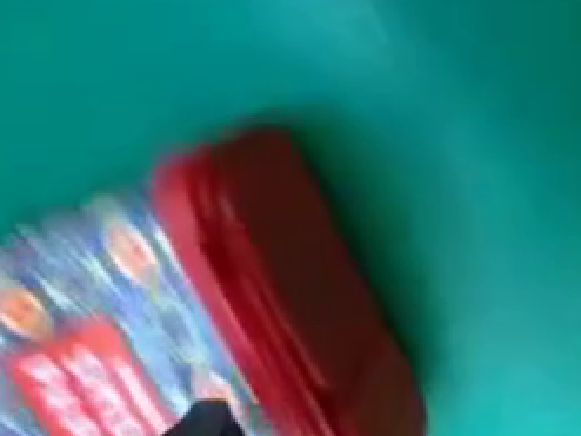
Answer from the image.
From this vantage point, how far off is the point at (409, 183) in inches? 5.9 inches.
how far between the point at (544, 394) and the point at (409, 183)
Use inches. 1.9 inches.
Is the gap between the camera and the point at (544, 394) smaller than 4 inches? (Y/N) N.
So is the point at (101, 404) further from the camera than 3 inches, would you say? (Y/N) Y.
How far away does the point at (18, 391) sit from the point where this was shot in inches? 5.1 inches.
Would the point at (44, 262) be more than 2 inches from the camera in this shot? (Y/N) Y.
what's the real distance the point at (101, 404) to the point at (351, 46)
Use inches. 2.9 inches.
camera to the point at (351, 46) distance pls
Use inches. 5.7 inches.
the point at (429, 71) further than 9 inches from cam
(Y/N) N.
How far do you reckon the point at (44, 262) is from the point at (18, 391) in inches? 0.9 inches.
